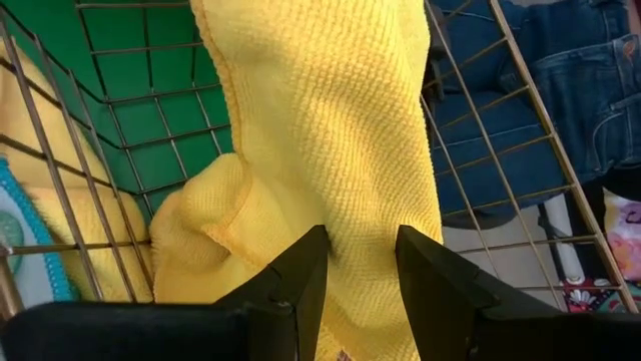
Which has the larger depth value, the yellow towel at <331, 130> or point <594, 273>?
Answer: point <594, 273>
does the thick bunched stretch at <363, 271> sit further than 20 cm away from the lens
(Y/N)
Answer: N
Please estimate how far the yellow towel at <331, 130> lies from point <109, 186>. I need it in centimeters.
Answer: 11.4 cm
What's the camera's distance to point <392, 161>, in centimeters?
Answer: 10.3 cm
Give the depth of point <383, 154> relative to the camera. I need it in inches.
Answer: 4.0 in
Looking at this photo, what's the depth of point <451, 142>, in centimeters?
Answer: 48.2 cm
